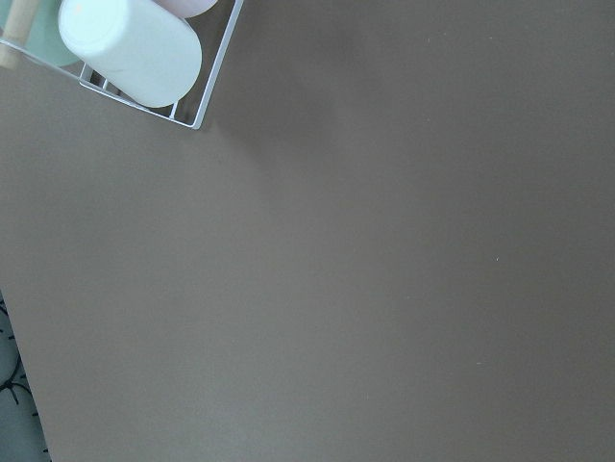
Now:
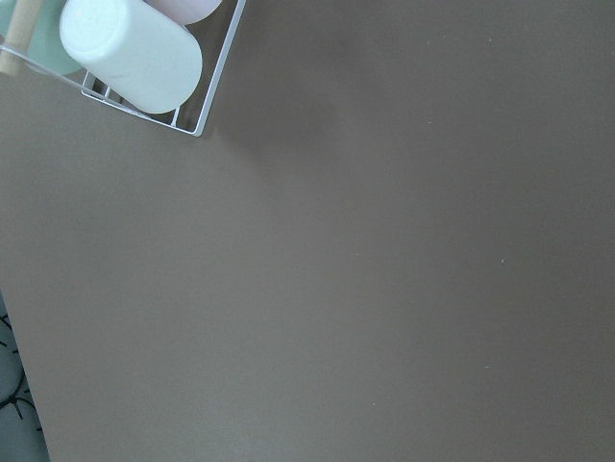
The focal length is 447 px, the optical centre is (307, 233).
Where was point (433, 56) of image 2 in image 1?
[434, 53]
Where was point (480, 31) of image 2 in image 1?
[481, 29]
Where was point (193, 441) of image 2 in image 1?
[189, 431]
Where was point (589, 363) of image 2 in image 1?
[579, 361]
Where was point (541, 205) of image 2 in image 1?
[537, 205]
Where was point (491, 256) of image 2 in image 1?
[486, 254]
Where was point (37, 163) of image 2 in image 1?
[35, 153]
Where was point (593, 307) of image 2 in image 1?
[585, 306]
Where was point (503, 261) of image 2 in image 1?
[497, 259]
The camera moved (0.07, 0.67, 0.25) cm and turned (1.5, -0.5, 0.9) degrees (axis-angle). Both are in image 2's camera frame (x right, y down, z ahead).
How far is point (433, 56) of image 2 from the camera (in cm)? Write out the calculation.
In image 1: (434, 53)
Lens distortion: small
Without the rotation = (434, 53) rotated by (-1.5, 0.5, -0.9) degrees = (434, 64)
Disparity in y = 64 − 56 = 8 px, too small to triangulate
Depth ≈ 41.9 cm
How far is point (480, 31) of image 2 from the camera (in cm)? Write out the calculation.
In image 1: (481, 29)
Lens distortion: small
Without the rotation = (481, 29) rotated by (-1.5, 0.5, -0.9) degrees = (480, 40)
Disparity in y = 40 − 31 = 9 px, too small to triangulate
Depth ≈ 41.2 cm
